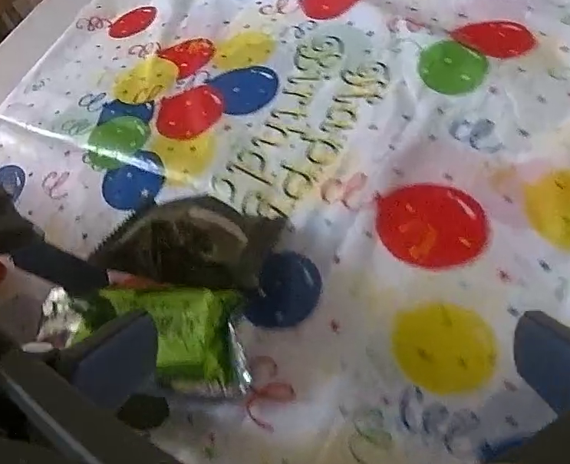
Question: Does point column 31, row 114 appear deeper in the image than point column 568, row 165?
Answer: yes

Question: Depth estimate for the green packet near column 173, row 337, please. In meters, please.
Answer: 0.235 m

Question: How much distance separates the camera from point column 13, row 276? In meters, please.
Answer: 0.320 m

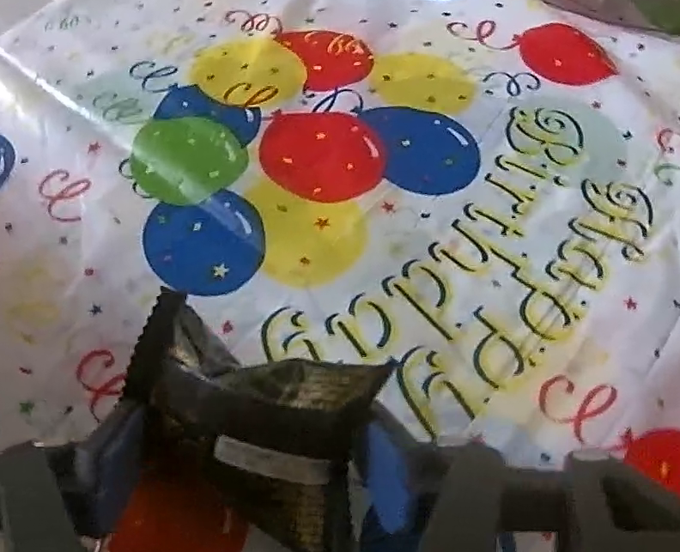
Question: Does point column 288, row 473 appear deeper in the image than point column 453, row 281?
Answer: no

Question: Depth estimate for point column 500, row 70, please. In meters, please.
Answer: 0.254 m

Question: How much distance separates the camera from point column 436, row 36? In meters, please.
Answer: 0.271 m

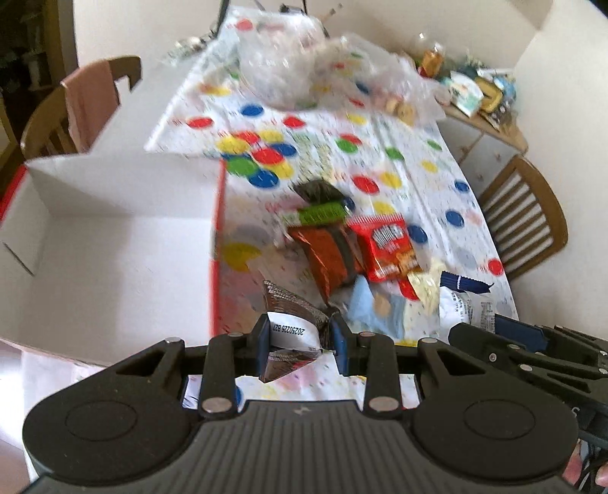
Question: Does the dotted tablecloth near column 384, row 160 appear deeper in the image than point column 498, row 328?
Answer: yes

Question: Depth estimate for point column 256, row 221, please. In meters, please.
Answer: 0.380 m

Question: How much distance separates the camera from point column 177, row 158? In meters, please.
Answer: 0.270 m

